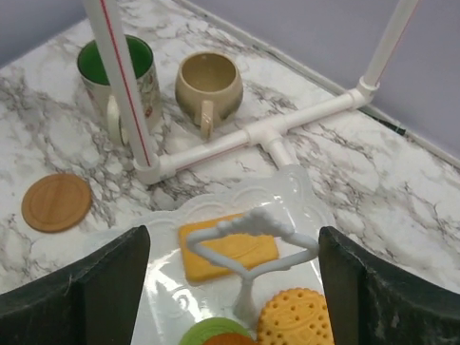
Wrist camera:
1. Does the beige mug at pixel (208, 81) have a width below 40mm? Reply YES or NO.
NO
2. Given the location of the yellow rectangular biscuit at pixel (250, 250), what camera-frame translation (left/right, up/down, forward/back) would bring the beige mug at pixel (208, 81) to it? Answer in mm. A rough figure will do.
60mm to the right, then 198mm down, then 344mm back
